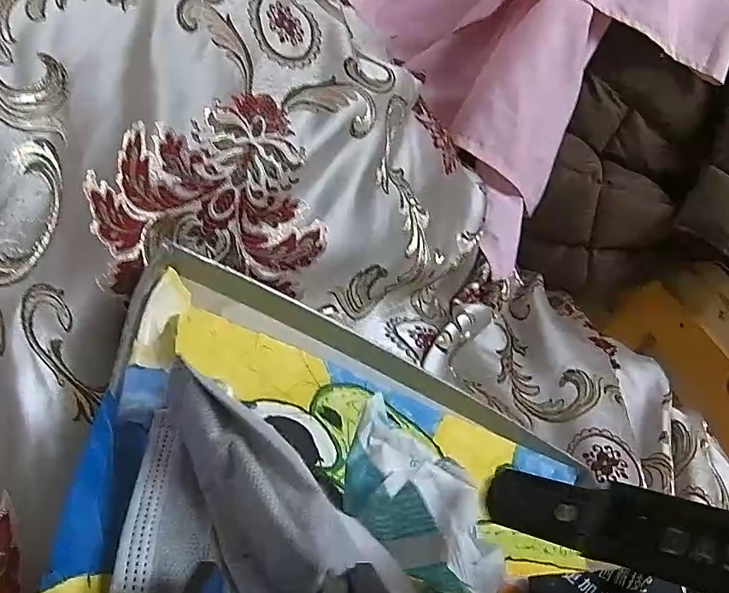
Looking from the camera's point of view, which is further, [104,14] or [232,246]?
[232,246]

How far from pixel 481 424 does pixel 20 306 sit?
30.4cm

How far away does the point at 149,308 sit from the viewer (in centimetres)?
29.7

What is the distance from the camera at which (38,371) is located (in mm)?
239

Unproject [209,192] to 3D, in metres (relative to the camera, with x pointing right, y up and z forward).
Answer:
(-0.090, 0.064, 0.373)

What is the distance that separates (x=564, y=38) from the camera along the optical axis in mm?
642

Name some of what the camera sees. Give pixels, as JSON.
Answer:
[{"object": "grey pleated face masks", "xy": [246, 512]}]

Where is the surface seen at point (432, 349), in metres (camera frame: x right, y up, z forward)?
(0.050, -0.038, 0.469)

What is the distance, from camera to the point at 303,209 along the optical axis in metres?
0.417

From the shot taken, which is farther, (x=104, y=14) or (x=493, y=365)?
(x=493, y=365)

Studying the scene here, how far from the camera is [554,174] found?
706 mm

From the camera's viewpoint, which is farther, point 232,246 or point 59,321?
point 232,246

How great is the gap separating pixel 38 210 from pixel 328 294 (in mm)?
212

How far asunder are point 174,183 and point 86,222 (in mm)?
68

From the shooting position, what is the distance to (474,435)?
42.1 centimetres

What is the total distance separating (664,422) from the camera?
0.524 m

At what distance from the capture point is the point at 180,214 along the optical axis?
14.33 inches

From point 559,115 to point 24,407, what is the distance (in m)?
0.624
